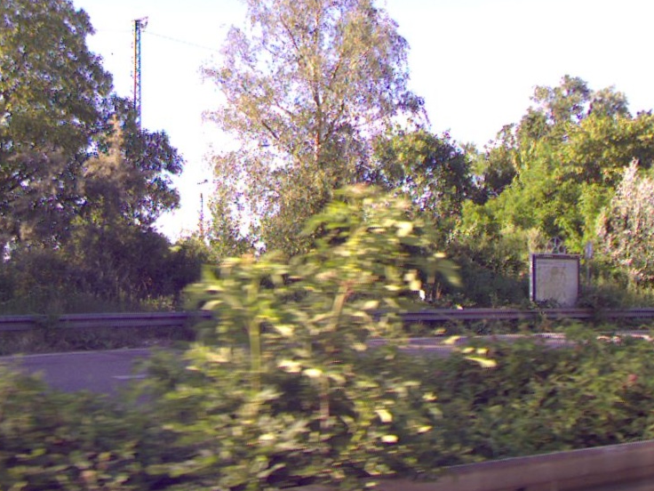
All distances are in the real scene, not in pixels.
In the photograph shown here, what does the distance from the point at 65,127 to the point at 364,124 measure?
11.8 meters

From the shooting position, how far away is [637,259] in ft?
124

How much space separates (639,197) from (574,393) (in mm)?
34070

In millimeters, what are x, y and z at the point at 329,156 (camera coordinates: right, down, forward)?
(-20, -2693, 27977)

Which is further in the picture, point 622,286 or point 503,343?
point 622,286

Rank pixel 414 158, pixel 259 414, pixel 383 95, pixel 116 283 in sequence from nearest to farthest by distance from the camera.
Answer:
pixel 259 414 < pixel 116 283 < pixel 383 95 < pixel 414 158

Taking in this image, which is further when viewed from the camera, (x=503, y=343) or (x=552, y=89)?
(x=552, y=89)

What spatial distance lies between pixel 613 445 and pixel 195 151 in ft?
86.7

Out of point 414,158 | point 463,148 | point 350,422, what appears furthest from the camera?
point 463,148

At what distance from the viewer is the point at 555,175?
5407 centimetres

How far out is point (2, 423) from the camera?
366 inches

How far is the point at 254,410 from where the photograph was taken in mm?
2969

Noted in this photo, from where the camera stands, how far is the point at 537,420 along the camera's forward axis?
439 cm

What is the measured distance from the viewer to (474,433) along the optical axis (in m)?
4.05

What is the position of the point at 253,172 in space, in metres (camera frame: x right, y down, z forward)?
(-2.31, -2.17, 26.98)

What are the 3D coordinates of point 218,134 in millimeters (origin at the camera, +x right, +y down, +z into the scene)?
(-3597, -3464, 28416)

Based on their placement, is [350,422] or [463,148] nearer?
[350,422]

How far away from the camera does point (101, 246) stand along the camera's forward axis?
22759 mm

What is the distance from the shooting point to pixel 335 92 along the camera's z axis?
27961 millimetres

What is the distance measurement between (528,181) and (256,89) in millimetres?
27930

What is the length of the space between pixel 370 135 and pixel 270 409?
79.3 ft

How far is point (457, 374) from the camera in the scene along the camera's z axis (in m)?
4.93

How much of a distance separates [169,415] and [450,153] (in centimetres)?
5440
